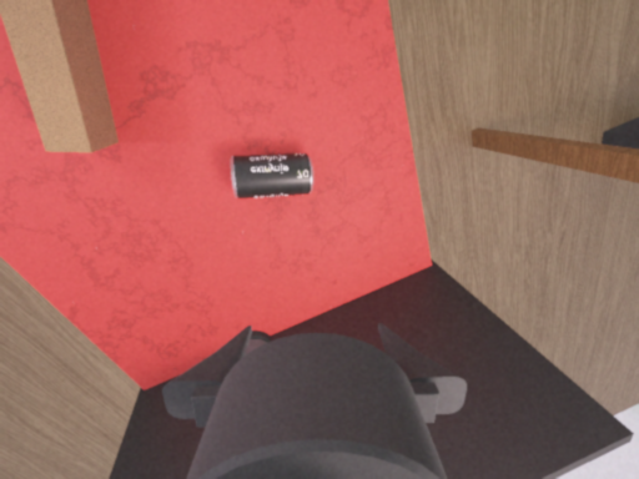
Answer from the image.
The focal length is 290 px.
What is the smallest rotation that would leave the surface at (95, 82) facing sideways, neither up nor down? 0 deg
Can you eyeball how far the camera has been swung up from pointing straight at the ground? 29 deg
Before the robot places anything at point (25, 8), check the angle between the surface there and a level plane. 0 deg
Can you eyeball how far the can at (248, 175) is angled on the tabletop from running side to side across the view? 0 deg
